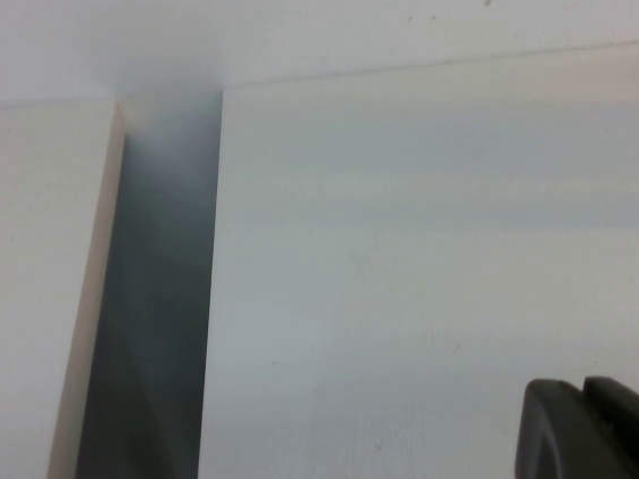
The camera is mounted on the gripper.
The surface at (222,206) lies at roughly 19.5 inches from the camera.
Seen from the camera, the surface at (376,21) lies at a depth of 23.9 inches.
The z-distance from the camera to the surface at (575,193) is 18.6 inches.
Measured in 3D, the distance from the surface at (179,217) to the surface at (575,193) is 16.4 inches.
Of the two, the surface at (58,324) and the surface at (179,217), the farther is the surface at (179,217).
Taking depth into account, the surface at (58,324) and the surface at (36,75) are 12.4 inches apart.
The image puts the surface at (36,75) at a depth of 25.0 inches.
